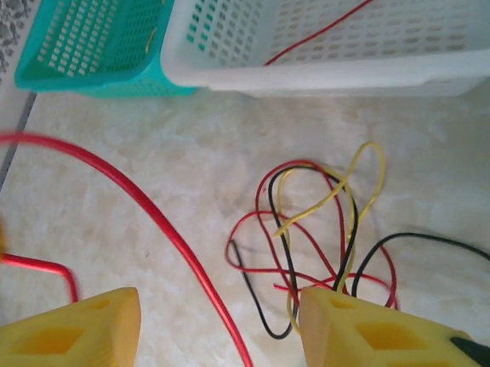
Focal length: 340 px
Prompt: what's the in-plane offset to the white basket located at (418,42) from the tool tip's line
Response: 7in right and 2in up to line up with the white basket located at (418,42).

Prompt: Ignoring left-right and up-down, how far ahead of the fingers along the gripper's axis is the white basket located at (418,42)?
Response: 9in from the fingertips.

